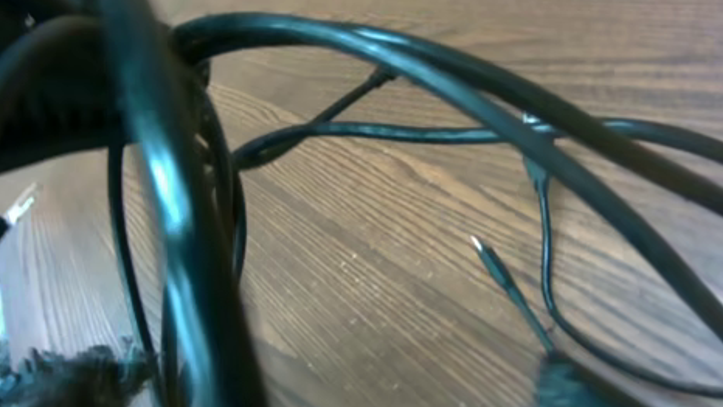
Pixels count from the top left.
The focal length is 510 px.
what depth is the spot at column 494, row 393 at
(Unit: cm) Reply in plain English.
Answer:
The distance from the camera to the spot at column 494, row 393 is 26.6 cm.
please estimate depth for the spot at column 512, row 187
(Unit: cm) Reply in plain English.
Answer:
The camera is separated from the spot at column 512, row 187 by 31.9 cm.
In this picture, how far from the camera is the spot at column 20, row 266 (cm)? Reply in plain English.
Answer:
The z-distance from the camera to the spot at column 20, row 266 is 72.5 cm.
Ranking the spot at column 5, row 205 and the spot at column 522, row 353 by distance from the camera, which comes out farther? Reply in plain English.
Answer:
Of the pair the spot at column 5, row 205 and the spot at column 522, row 353, the one farther out is the spot at column 5, row 205.
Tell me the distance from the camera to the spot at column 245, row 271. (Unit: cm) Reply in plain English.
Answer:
From the viewpoint of this photo, the spot at column 245, row 271 is 42.7 cm away.
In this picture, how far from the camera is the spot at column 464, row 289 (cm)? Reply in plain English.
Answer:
The estimated depth of the spot at column 464, row 289 from the camera is 30.3 cm.
